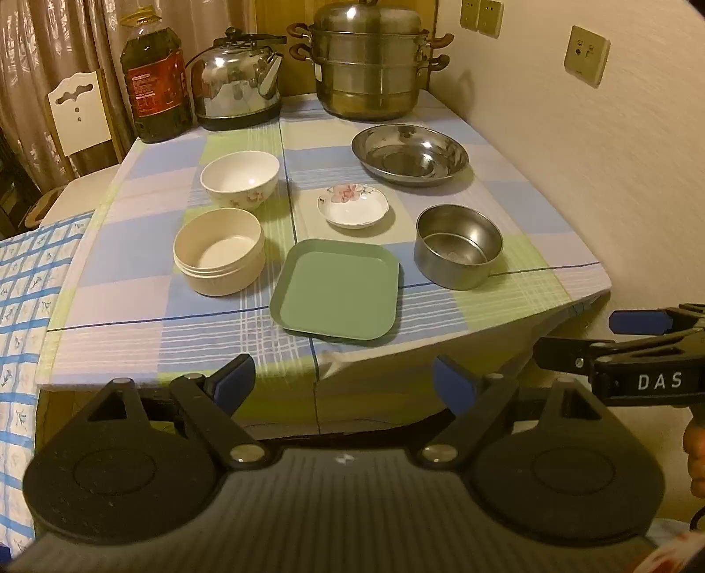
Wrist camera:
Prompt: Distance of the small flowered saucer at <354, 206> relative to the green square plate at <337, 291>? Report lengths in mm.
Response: About 169 mm, straight-line.

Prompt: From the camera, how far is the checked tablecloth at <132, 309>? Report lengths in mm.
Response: That's 367 mm.

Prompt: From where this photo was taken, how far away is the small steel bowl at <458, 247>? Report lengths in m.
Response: Depth: 0.438 m.

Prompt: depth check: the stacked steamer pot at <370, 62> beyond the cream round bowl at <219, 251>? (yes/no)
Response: yes

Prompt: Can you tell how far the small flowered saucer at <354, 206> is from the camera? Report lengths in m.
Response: About 0.498 m.

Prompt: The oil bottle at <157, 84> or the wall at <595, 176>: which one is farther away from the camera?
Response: The oil bottle, it's more distant.

